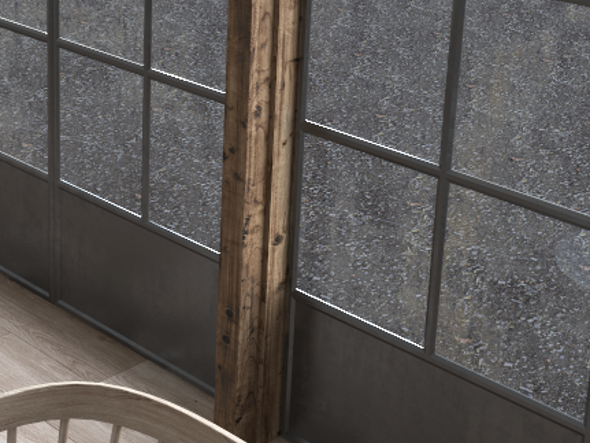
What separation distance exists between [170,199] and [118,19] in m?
0.50

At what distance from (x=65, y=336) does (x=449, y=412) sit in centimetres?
129

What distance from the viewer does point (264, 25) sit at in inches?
106

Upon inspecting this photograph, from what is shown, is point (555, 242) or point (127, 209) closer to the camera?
point (555, 242)

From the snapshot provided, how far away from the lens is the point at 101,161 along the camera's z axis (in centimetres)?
339

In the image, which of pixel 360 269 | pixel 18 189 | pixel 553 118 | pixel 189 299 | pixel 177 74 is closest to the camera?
pixel 553 118

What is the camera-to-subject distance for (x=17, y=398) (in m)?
1.78

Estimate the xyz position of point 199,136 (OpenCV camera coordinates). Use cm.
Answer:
(-24, -22, 309)

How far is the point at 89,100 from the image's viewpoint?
3.36 m

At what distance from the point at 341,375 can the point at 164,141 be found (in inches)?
29.9

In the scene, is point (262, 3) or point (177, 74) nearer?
point (262, 3)

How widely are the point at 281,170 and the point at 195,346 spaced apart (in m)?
0.69

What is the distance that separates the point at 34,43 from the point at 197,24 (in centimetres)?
71

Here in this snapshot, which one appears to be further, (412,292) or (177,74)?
(177,74)

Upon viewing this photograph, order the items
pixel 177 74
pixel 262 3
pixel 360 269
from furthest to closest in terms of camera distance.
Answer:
pixel 177 74 → pixel 360 269 → pixel 262 3

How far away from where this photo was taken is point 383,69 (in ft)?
8.60

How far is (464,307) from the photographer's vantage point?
8.71ft

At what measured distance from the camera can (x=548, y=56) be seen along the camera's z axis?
2341 mm

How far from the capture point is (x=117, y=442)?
1.81 m

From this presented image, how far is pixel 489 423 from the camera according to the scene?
2.70 metres

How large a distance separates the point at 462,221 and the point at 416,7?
460 mm

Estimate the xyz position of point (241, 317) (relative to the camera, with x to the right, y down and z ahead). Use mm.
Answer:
(-127, 225, 2940)

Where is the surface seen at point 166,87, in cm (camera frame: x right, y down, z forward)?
(-33, -35, 313)
